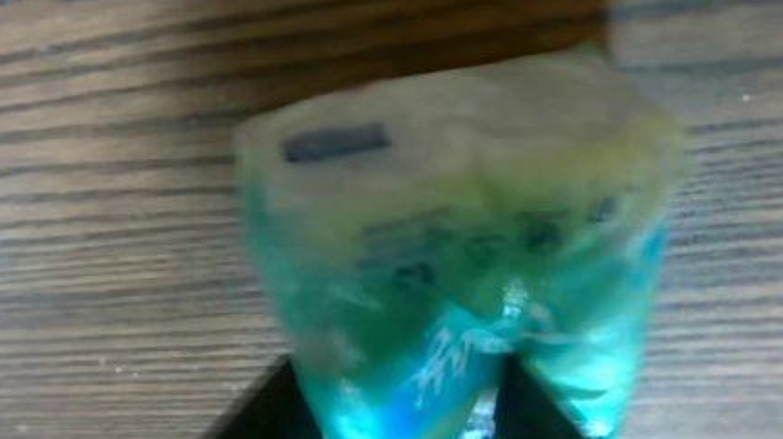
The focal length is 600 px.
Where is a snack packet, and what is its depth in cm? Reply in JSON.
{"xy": [454, 191], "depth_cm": 7.4}
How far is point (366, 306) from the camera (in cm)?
7.5
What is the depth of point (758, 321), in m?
0.108
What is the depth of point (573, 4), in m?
0.079
